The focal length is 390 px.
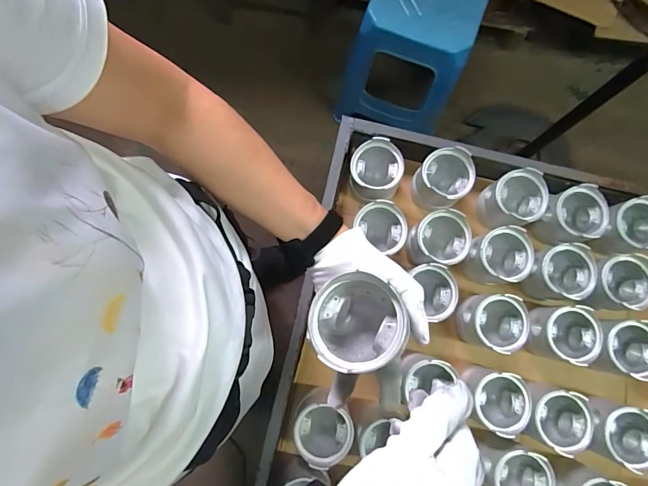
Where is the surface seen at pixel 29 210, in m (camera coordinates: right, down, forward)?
(-0.129, -0.014, 0.171)

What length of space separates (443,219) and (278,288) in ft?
2.383

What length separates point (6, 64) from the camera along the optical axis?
187mm

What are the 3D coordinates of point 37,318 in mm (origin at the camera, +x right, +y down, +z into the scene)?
(-124, 33, 170)

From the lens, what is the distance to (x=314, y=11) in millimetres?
1404

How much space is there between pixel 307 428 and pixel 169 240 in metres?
0.384

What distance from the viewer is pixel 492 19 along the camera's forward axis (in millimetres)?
1379

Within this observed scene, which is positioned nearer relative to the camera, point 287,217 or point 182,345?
point 182,345

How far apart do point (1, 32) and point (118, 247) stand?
11.2 cm

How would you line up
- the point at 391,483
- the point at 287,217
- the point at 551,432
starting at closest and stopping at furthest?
the point at 391,483 < the point at 287,217 < the point at 551,432

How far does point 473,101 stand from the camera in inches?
54.17

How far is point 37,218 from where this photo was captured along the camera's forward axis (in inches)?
6.84

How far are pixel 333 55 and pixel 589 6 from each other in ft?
2.640

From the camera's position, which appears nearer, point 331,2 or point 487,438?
point 487,438

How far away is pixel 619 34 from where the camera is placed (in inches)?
47.84

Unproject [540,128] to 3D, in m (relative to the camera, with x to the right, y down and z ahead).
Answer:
(0.739, -0.391, 1.342)

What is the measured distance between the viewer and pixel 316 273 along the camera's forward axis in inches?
16.79

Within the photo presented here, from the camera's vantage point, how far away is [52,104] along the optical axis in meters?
0.221

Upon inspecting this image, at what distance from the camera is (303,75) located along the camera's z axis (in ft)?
4.630

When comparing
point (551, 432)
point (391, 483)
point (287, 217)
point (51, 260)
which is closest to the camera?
point (51, 260)

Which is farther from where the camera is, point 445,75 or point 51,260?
point 445,75

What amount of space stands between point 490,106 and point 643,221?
866 millimetres

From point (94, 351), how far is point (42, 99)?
0.458 ft
